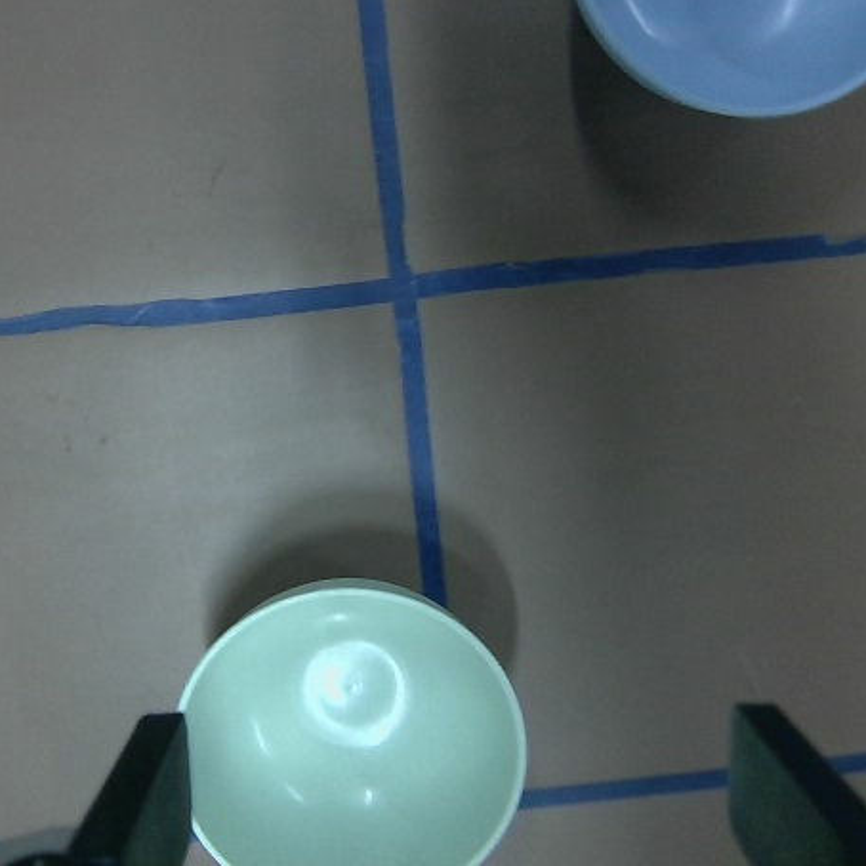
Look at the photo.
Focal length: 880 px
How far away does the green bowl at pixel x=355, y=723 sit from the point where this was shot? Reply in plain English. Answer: About 15.3 inches from the camera.
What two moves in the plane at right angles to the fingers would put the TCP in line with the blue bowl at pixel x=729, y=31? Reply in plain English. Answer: 4.7 inches right and 7.2 inches up should do it.
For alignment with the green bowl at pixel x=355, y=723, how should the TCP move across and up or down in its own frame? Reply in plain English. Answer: To line the gripper up with the green bowl at pixel x=355, y=723 in its own frame, it should move 1.1 inches left and 4.1 inches down.
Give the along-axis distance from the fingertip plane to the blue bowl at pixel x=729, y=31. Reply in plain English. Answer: 8.0 inches from the fingertips.
